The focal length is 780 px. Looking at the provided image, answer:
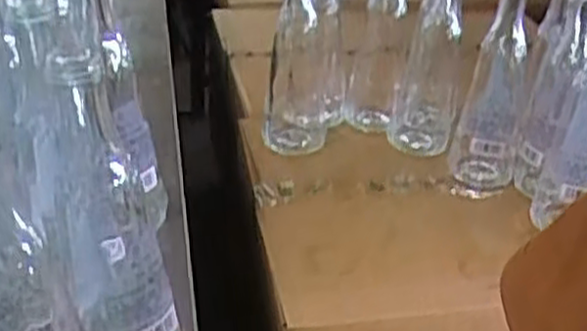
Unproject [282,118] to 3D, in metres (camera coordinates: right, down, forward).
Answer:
(-0.013, -0.056, 0.922)

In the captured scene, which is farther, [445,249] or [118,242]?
[445,249]

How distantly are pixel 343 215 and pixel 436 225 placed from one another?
0.304 ft

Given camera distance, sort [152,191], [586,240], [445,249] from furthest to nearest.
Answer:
[445,249] > [152,191] > [586,240]

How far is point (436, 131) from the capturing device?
3.175 ft

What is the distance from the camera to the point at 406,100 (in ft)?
3.233

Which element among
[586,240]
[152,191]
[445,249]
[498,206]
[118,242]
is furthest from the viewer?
[498,206]

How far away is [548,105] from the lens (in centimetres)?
82.2

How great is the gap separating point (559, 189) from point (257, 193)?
30.4cm

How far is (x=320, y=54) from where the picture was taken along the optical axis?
3.700 ft

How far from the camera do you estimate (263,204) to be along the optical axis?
82.0 cm

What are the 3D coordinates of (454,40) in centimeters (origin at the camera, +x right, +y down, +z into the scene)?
(19.3, -15.0, 93.5)

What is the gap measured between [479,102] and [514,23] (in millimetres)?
92

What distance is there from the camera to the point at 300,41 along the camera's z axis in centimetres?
103.6

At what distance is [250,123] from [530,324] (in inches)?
26.02

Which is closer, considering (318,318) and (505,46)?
(318,318)

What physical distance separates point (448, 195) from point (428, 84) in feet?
0.581

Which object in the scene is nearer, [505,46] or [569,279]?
[569,279]

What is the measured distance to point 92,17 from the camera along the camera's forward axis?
0.477 meters

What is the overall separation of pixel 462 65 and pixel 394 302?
42.2cm

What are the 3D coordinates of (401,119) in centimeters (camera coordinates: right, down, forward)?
(13.5, -5.7, 97.4)

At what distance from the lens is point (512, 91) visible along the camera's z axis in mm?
864

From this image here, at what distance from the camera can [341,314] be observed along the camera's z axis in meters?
0.635
